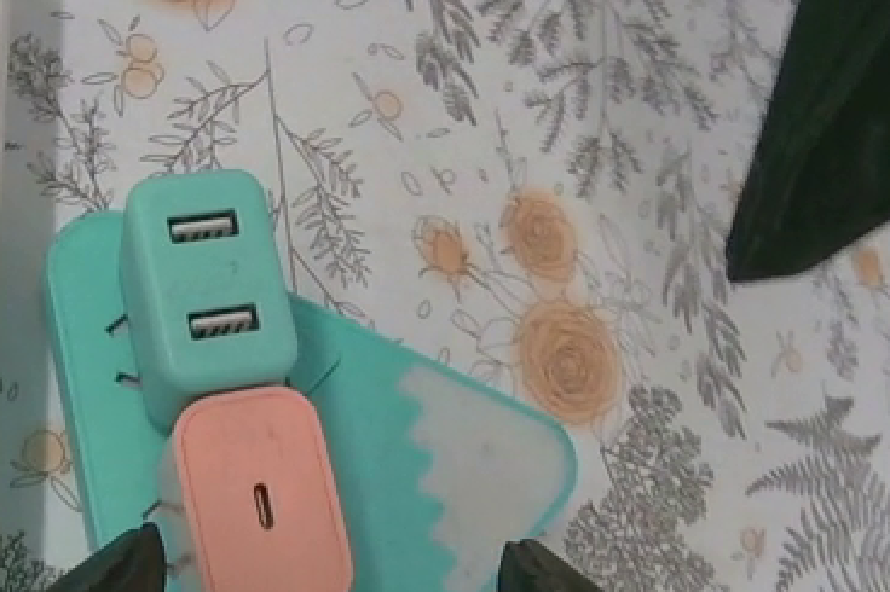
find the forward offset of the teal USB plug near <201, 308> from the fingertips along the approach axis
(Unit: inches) ~1.7 in
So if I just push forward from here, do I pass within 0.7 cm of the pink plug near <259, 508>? no
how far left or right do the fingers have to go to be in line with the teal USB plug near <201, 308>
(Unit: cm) left by 2.3 cm
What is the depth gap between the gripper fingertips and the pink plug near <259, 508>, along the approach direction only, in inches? ~0.7 in
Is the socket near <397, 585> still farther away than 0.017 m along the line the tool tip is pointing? yes
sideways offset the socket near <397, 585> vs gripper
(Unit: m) right by 0.014 m
